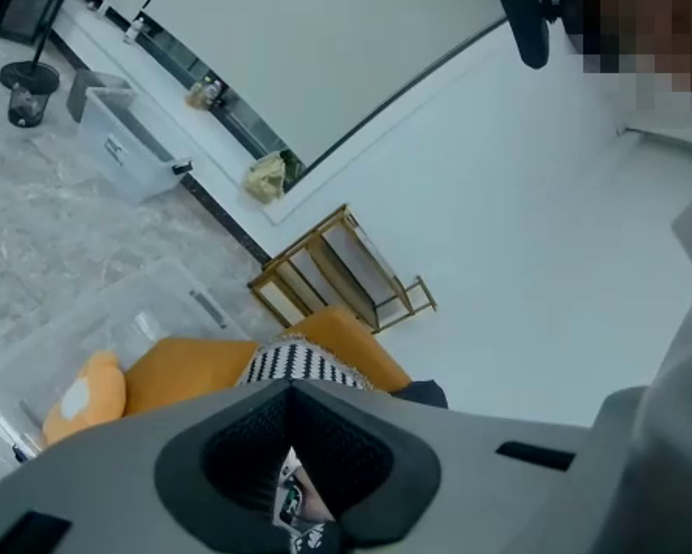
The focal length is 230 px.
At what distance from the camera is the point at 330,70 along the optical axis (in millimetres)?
1041

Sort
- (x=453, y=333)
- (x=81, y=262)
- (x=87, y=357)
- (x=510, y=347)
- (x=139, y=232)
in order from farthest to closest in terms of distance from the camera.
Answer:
(x=453, y=333) > (x=510, y=347) > (x=139, y=232) > (x=81, y=262) > (x=87, y=357)

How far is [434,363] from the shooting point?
124.3 centimetres

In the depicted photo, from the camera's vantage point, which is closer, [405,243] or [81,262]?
[81,262]

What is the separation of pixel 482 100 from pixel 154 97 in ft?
6.069

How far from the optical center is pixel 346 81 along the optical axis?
107.7cm

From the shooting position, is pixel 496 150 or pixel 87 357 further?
pixel 496 150

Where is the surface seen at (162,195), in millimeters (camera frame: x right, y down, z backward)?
(-1013, -461, -1016)

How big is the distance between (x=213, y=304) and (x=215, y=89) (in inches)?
53.13

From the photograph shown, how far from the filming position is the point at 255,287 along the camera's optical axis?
48.91 inches

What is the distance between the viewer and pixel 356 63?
3.353ft

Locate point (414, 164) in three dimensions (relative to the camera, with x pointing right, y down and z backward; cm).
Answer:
(38.2, -59.6, -118.8)

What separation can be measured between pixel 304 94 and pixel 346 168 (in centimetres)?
51.7

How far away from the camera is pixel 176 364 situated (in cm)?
50.9

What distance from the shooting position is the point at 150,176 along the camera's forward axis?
2.547ft

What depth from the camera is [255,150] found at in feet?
4.567

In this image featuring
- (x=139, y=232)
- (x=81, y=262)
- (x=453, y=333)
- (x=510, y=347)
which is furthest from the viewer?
(x=453, y=333)

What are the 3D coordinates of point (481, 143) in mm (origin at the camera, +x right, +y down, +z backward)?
(763, -703, -1126)

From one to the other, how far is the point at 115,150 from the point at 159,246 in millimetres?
529

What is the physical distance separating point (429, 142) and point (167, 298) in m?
1.399

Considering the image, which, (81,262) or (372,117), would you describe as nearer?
(81,262)

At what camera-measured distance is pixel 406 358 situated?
1.370m

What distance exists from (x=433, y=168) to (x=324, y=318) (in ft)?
3.234
